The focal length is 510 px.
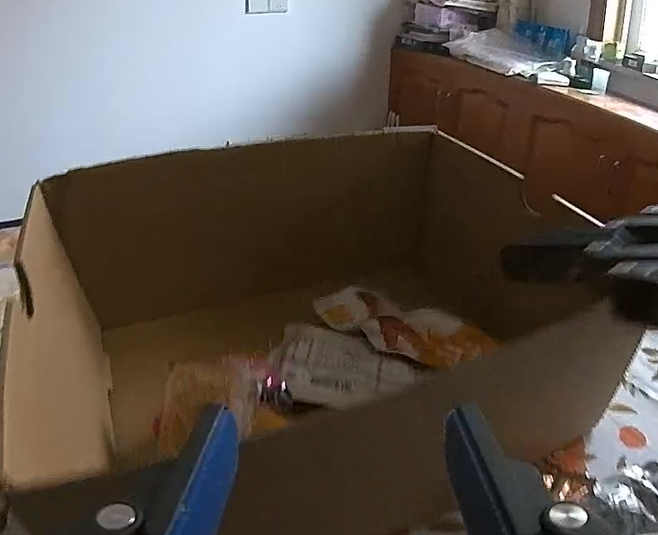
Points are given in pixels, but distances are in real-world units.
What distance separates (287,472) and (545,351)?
0.111 metres

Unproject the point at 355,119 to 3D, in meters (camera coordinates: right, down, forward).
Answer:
(0.119, -0.670, 2.233)

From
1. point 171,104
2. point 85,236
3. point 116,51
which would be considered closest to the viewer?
point 85,236

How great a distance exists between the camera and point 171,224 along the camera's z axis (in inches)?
13.36

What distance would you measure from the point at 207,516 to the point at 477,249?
1.039ft

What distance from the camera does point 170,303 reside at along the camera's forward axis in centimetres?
36.9

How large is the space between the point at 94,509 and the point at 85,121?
186.2cm

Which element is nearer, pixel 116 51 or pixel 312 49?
pixel 116 51

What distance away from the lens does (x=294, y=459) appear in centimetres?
14.9

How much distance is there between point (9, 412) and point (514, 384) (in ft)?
0.604

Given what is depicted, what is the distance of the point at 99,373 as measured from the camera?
29.5 centimetres

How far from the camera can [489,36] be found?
1.765 m

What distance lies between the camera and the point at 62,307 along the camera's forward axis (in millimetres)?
255

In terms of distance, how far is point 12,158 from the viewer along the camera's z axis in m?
1.582

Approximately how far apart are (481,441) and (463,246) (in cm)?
30.0

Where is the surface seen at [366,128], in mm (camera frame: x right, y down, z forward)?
(171, -640, 2278)

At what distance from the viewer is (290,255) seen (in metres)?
0.394

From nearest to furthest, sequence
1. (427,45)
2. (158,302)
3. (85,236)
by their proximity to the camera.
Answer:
(85,236)
(158,302)
(427,45)

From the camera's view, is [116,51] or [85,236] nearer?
[85,236]

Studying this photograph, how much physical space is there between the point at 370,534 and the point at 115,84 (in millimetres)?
1838

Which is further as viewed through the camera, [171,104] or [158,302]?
[171,104]

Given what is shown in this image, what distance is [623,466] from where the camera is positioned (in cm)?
26.2

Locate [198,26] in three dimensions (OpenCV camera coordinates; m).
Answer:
(-0.488, -0.898, 1.708)
